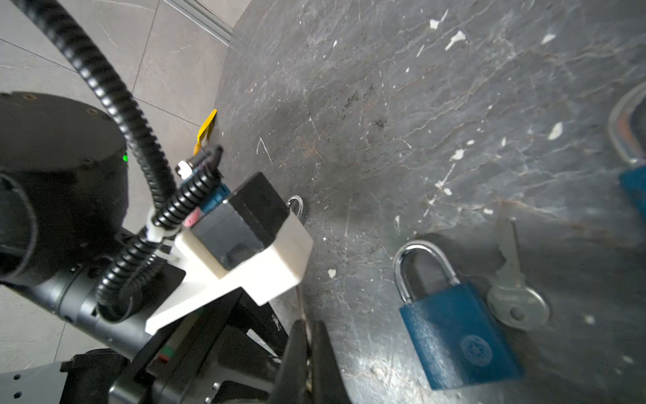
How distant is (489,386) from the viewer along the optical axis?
3.87 inches

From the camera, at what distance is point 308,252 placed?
0.11 meters

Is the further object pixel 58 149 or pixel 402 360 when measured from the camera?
pixel 402 360

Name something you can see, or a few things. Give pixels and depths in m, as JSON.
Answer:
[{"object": "blue padlock", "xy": [458, 332], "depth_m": 0.099}, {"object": "table", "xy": [384, 104], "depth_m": 0.173}, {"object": "key", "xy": [514, 294], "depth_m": 0.098}]

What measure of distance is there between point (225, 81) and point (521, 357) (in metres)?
0.67

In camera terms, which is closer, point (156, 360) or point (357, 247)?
point (156, 360)

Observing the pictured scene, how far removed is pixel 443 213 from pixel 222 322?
0.14 meters

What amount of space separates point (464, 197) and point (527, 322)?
56 mm

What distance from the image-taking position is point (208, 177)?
0.291 ft

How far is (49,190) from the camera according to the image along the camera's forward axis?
0.309 ft

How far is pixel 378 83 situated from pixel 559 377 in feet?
0.60

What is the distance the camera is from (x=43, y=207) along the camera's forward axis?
0.10 metres

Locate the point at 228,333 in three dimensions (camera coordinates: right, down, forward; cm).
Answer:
(-4.5, 7.0, 12.8)

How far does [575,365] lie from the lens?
0.271 feet

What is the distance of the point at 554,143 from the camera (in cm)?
9.9

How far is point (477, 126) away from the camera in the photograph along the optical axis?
0.400 ft

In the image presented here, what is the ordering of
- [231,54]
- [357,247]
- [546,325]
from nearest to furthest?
[546,325], [357,247], [231,54]

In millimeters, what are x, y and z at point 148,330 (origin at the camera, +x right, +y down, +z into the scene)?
(-81, 61, 115)
